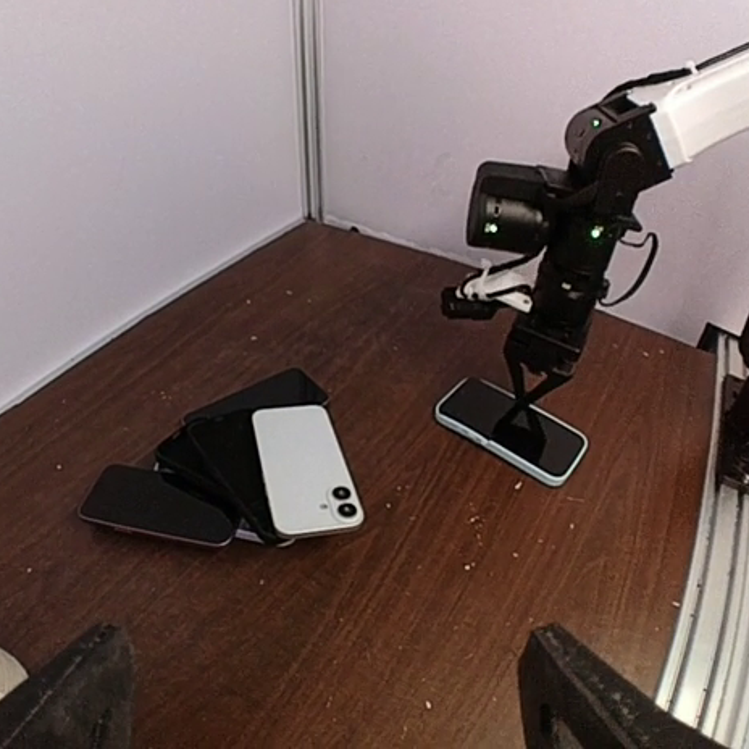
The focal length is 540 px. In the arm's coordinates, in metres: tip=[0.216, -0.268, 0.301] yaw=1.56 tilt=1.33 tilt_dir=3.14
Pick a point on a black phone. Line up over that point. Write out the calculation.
Black phone: at (131, 499)
Spot straight below the gripper: below the picture
Error right in the picture ≈ -0.183 m
Error up in the picture ≈ 0.250 m
Picture right, in the arm's axes = (cos(yaw), sin(yaw)) = (cos(1.56), sin(1.56)) = (0.011, 1.000)
Picture up, in the arm's axes = (-sin(yaw), cos(yaw)) = (-1.000, 0.011)
Move = error right × picture right + error up × picture up = -0.183 × (0.011, 1.000) + 0.250 × (-1.000, 0.011) = (-0.252, -0.180) m
Goal = tip + move = (0.216, -0.268) + (-0.252, -0.180) = (-0.036, -0.448) m
Distance to move = √((-0.252)² + (-0.180)²) = 0.310 m
Lined up already (within 0.02 m)? 0.310 ≥ 0.02, so no
